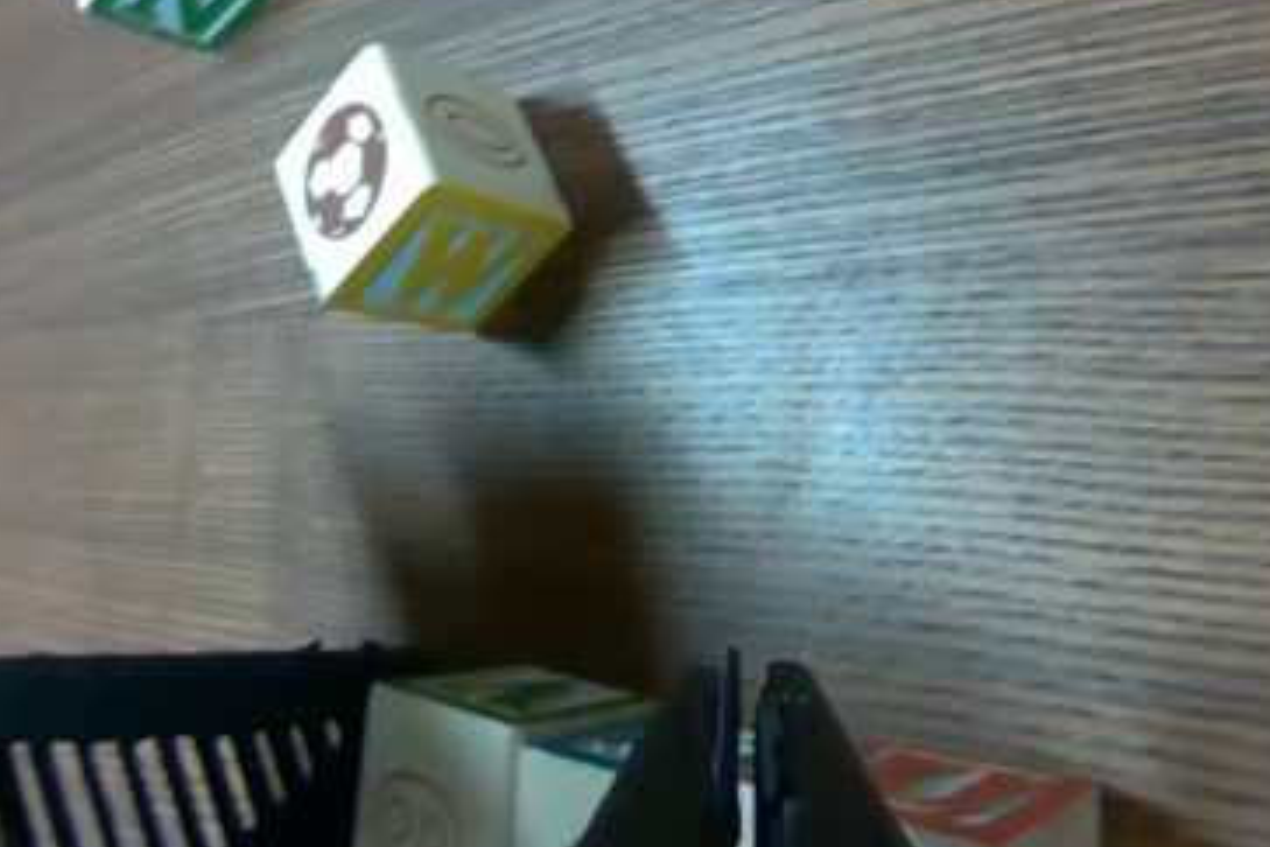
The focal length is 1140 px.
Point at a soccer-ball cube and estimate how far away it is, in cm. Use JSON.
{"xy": [411, 166], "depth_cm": 16.2}
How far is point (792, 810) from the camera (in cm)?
6.7
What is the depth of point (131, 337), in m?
0.27
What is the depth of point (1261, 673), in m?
0.12
